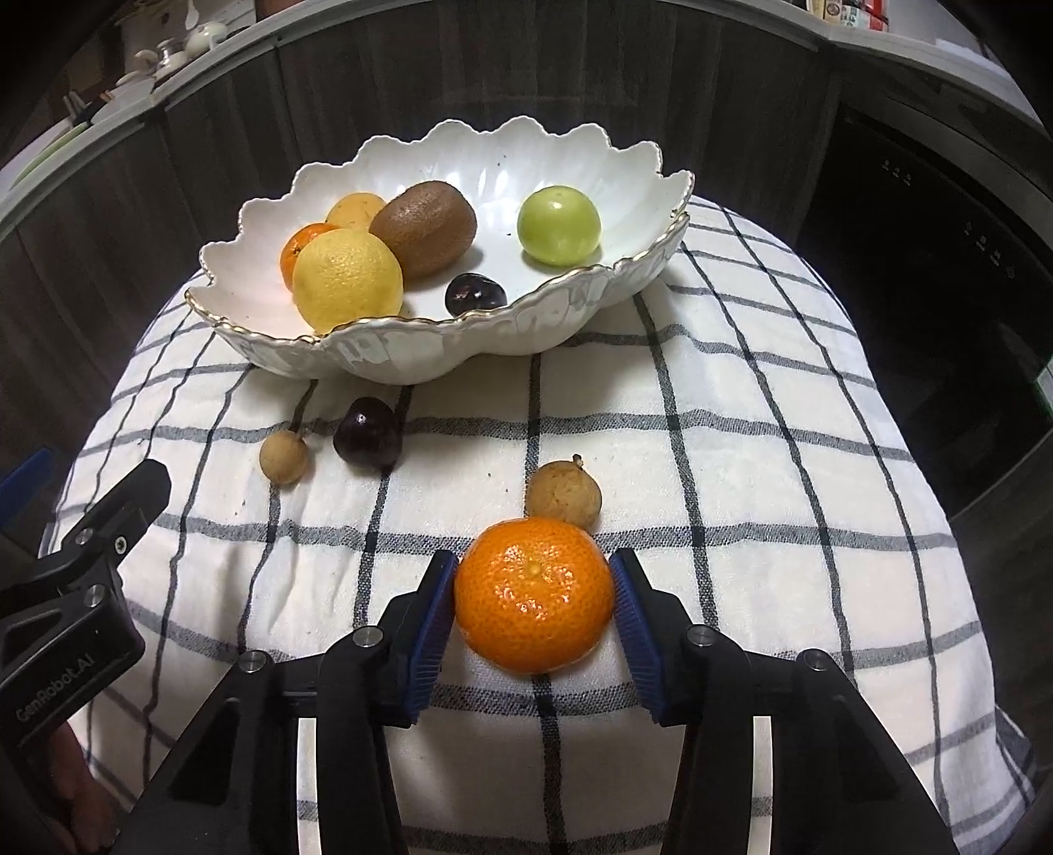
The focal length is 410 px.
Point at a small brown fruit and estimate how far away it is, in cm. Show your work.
Pixel: (561, 491)
Endpoints: (530, 479), (601, 497)
Apparent span = sqrt((601 - 530)^2 + (497 - 479)^2) = 73 px
True span ≈ 2.4 cm
Distance = focal length * true span / apparent span = 410 * 2.4 / 73 = 13.5 cm
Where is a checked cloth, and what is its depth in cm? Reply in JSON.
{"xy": [725, 414], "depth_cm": 17.0}
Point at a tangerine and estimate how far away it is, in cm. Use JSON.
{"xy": [532, 583], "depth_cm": 9.8}
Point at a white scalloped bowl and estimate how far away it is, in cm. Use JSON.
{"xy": [495, 168], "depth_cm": 27.3}
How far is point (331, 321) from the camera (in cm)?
16.0
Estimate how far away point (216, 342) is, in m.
0.210
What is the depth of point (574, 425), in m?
0.168
